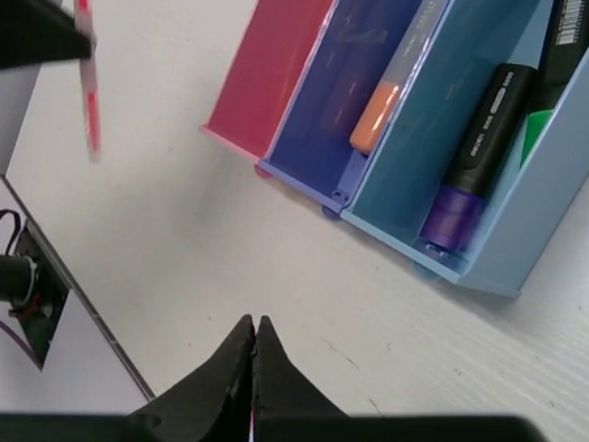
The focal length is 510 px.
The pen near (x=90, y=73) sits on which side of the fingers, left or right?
My answer: left.
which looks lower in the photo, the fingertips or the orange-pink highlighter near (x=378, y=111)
In the photo, the fingertips appear lower than the orange-pink highlighter near (x=378, y=111).
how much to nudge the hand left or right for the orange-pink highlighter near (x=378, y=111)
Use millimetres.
Close to 68 millimetres to the right.
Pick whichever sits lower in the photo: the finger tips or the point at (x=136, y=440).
The point at (x=136, y=440) is lower in the photo.
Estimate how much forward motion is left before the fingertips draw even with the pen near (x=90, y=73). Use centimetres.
Approx. 20.6 centimetres.
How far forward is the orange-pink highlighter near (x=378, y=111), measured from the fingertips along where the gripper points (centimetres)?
About 20.0 centimetres, forward only.
